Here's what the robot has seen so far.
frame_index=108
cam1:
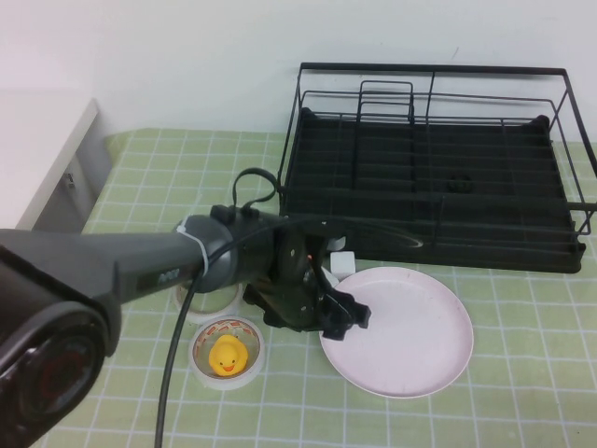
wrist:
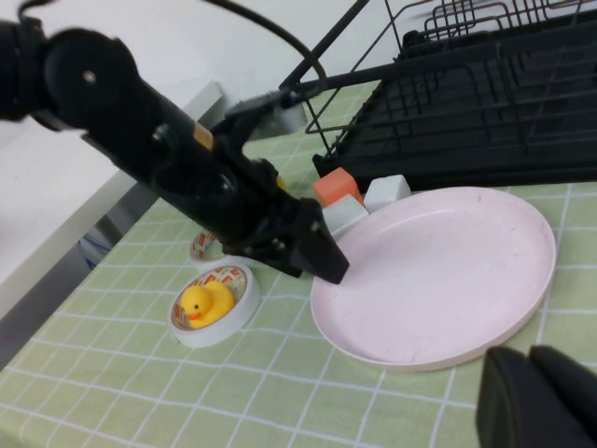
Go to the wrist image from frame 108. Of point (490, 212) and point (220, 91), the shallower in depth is point (490, 212).
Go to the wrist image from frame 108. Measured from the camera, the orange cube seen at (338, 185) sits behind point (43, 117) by 0.219 metres.
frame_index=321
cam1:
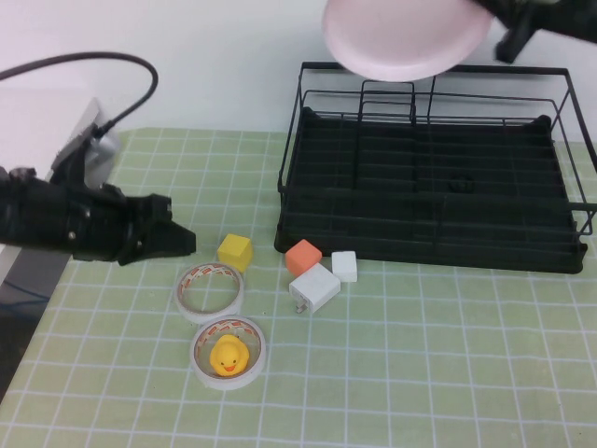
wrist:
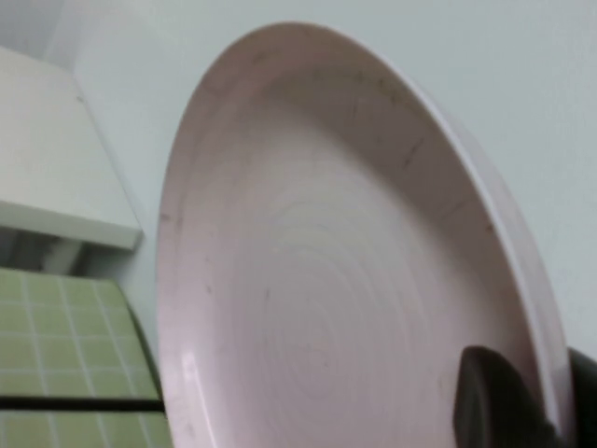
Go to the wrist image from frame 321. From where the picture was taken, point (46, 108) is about 0.946 metres away.
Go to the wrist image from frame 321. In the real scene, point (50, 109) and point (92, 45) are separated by 0.180 metres, point to point.
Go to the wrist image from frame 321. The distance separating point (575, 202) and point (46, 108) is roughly 0.869 metres.
